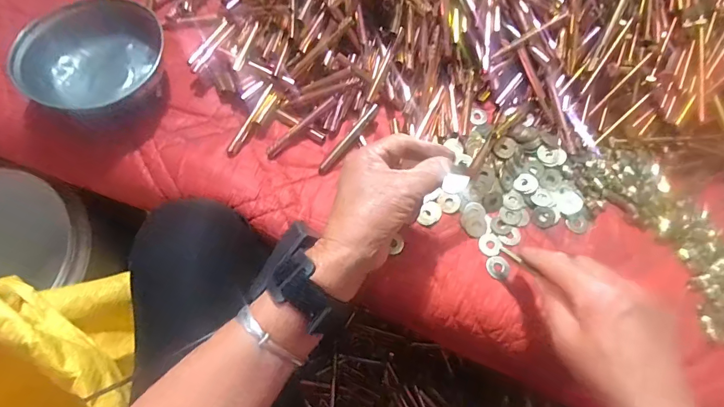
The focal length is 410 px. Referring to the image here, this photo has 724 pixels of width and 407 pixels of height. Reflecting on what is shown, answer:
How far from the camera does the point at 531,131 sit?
432mm

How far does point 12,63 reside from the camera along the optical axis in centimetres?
40.3

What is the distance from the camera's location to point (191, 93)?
441mm

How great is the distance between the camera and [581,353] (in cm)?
27.8

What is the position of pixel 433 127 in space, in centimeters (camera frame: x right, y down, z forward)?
(7.7, -8.2, 43.4)

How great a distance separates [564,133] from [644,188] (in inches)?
3.91

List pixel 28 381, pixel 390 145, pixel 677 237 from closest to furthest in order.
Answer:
pixel 390 145 → pixel 677 237 → pixel 28 381

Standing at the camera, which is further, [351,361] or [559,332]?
[351,361]

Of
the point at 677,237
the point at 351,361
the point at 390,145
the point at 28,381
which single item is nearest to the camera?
the point at 390,145

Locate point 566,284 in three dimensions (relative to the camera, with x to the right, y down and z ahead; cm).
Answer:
(15.3, 6.0, 30.2)

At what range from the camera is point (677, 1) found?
432 millimetres

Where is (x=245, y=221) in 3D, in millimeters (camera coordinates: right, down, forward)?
(-109, 17, 383)

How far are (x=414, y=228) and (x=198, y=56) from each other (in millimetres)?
289

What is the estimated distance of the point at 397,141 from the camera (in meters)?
0.322

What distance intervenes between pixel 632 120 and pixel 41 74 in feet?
2.043

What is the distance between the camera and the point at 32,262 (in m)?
0.675

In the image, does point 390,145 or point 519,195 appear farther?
point 519,195

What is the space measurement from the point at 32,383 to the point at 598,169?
2.281ft

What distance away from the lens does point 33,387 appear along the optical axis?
496mm

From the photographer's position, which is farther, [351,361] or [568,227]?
[351,361]

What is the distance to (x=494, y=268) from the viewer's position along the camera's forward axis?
0.386 metres

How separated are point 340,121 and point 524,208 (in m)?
0.212
